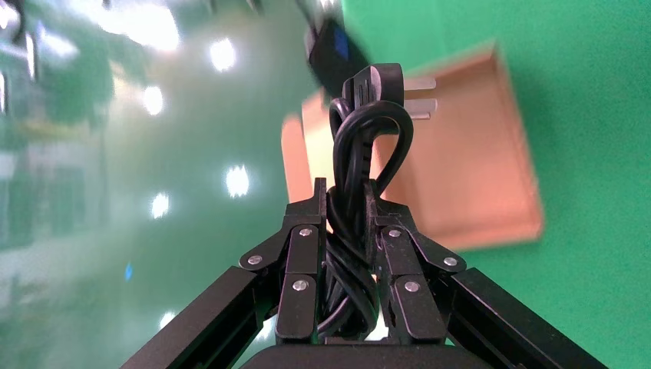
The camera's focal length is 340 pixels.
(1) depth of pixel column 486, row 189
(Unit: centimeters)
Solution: Approximately 45.4 centimeters.
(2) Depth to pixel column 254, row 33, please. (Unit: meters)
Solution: Approximately 0.685 meters.
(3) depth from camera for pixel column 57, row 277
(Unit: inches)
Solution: Approximately 44.9 inches.
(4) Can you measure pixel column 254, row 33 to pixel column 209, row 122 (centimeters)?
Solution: Approximately 21.5 centimeters.
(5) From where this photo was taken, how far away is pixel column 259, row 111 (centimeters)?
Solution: Approximately 67.2 centimeters.
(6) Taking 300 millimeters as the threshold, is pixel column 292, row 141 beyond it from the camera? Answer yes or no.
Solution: Yes.
